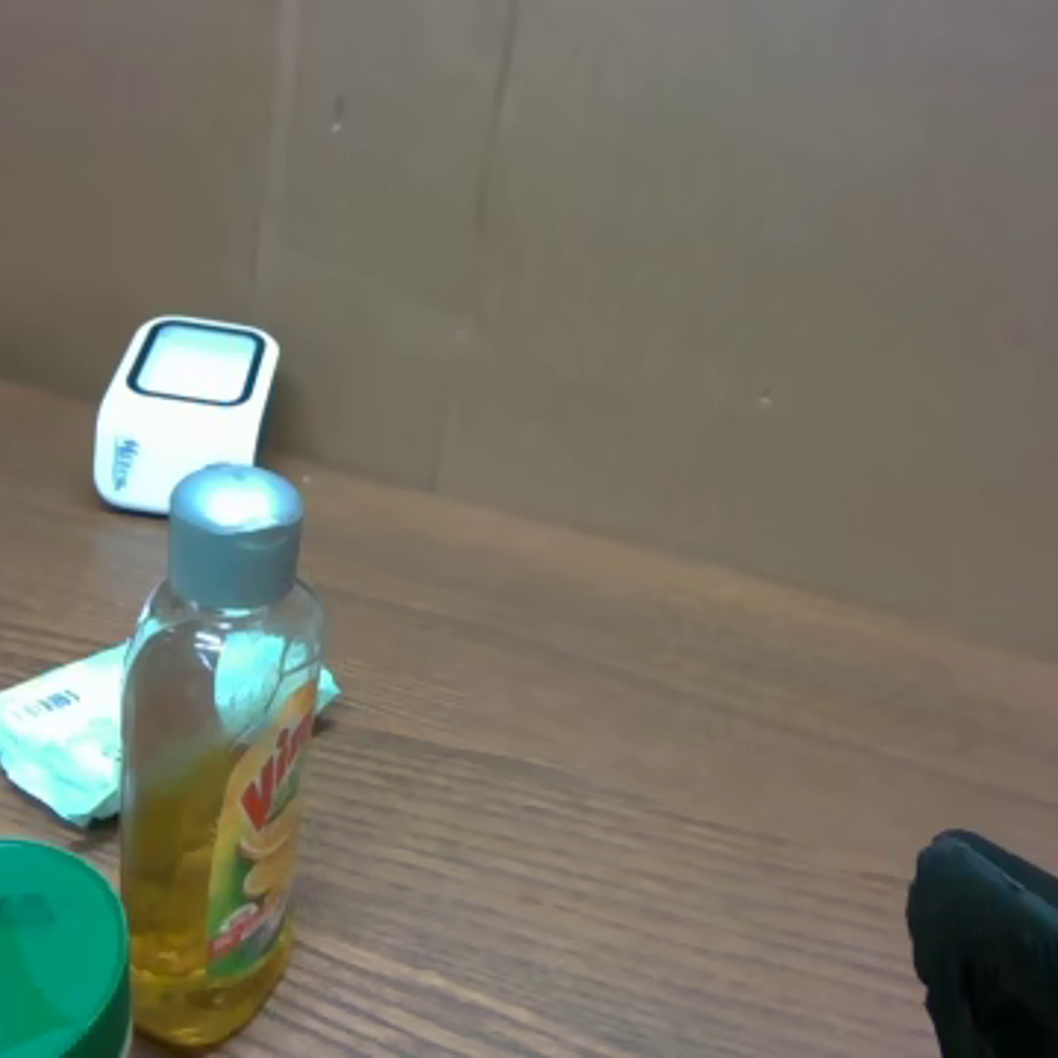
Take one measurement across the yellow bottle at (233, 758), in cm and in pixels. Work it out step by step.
True size ≈ 4.5 cm
Edge pixels: (120, 744), (301, 768)
Size in pixels = √((301 − 120)² + (768 − 744)²) = 183 px
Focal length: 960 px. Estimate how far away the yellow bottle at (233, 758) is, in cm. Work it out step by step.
Distance from the camera = focal length × true size ÷ size in pixels = 960 × 4.5 ÷ 183 = 23.6 cm
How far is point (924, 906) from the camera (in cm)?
9.2
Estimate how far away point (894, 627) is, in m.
0.584
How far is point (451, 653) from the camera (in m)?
0.477
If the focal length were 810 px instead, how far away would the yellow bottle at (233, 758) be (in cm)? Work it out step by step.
Distance from the camera = focal length × true size ÷ size in pixels = 810 × 4.5 ÷ 183 = 19.9 cm
